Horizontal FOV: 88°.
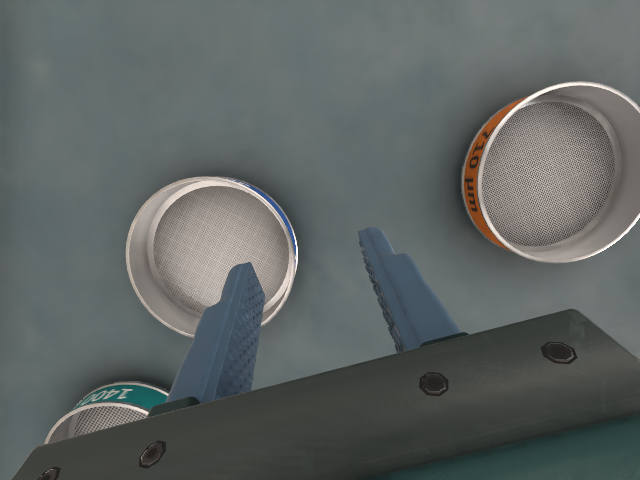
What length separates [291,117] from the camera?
222mm

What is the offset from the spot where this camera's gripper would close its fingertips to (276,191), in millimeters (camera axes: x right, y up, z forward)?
(-25, 45, 78)

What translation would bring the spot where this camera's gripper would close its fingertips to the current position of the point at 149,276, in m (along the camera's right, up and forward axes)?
(-0.112, -0.014, 0.076)

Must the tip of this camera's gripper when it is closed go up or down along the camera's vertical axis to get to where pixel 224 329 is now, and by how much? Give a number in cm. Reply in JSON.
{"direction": "down", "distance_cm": 1.8}

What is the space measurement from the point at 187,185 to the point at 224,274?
0.065m

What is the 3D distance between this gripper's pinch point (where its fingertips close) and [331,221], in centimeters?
8.7

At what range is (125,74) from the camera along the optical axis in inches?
8.54

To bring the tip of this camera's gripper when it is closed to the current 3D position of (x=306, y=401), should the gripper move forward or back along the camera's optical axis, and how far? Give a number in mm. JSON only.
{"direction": "back", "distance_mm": 93}

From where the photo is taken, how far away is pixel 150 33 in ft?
0.697

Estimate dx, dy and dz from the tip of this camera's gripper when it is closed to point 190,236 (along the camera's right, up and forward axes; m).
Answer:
(-0.084, 0.014, 0.076)

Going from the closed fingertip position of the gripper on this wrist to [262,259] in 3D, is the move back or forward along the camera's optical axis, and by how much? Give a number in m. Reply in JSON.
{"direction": "forward", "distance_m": 0.078}

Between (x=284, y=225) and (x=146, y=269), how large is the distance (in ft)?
0.340

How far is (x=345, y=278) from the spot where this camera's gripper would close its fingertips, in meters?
0.095

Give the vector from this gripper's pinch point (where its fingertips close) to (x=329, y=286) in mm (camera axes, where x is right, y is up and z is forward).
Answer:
(12, -23, 91)

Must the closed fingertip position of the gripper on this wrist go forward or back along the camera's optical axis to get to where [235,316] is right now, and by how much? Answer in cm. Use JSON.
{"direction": "back", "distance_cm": 3.9}

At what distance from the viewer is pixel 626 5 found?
208 millimetres

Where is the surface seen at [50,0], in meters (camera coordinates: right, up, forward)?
(-0.170, 0.151, 0.209)

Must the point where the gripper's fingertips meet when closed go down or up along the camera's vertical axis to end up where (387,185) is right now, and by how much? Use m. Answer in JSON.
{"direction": "up", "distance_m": 0.049}

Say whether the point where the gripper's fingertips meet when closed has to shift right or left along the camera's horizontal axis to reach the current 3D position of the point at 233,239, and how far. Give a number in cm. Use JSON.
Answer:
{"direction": "left", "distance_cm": 5.5}

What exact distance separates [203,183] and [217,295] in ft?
0.258
